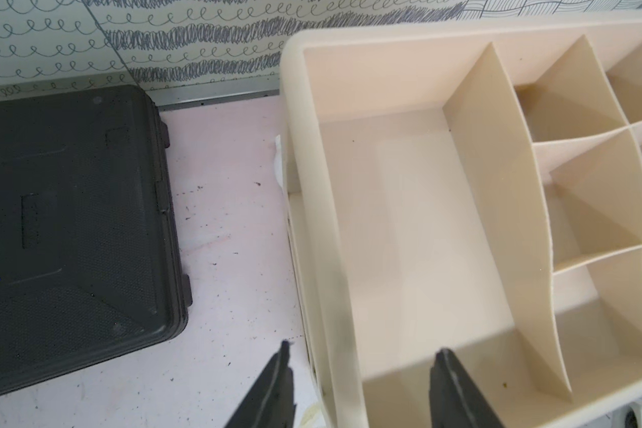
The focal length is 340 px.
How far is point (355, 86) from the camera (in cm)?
15.4
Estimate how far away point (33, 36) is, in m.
0.313
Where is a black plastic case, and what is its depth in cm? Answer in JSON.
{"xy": [50, 168], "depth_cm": 29.6}
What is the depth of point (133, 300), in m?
0.278
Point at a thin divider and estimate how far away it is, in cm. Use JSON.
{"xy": [482, 111], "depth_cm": 16.9}
